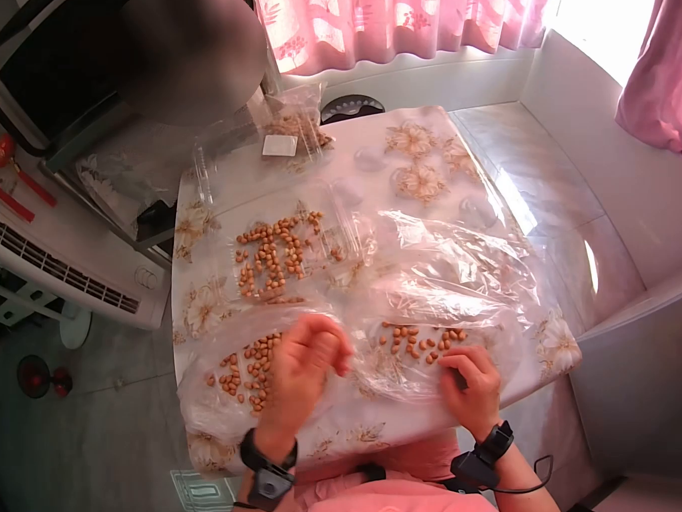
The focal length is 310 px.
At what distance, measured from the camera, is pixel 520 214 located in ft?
5.929

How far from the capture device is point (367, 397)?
40.0 centimetres

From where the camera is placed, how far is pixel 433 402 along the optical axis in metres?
0.384

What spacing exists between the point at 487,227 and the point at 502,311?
0.184 m

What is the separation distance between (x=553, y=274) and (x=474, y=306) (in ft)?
2.837

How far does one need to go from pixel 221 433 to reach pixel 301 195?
0.423 meters

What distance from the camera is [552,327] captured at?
1.289 ft

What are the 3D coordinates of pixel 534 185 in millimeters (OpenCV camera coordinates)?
(840, -314, 1123)

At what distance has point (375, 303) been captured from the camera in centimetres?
37.6

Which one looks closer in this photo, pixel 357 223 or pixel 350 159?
pixel 357 223

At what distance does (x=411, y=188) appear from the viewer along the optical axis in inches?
20.85

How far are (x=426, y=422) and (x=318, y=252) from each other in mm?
314

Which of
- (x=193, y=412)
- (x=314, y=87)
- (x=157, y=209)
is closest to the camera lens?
(x=193, y=412)

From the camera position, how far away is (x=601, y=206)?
3.327 ft

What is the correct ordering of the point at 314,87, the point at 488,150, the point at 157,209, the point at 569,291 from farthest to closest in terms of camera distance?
the point at 488,150 → the point at 569,291 → the point at 157,209 → the point at 314,87

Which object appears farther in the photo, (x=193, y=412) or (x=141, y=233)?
(x=141, y=233)

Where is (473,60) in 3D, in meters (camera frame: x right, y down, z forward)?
(0.542, -0.833, 1.014)

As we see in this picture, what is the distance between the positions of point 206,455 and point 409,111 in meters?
0.771

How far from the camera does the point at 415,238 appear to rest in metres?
0.445

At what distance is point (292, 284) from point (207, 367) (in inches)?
7.13

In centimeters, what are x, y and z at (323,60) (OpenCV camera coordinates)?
(-7.5, -69.2, 92.6)

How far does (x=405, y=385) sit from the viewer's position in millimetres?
391

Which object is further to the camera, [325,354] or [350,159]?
[350,159]
